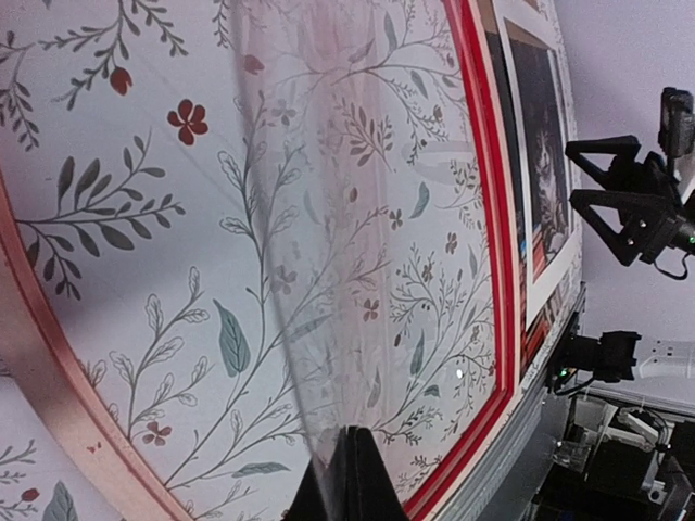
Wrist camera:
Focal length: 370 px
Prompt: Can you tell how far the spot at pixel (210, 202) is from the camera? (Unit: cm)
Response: 14cm

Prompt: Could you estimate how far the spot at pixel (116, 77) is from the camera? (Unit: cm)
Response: 10cm

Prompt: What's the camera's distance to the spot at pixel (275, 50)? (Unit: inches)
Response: 6in

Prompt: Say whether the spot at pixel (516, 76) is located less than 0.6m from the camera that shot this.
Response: yes

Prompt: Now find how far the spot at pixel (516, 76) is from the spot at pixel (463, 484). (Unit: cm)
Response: 45cm

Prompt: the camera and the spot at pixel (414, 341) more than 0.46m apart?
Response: no

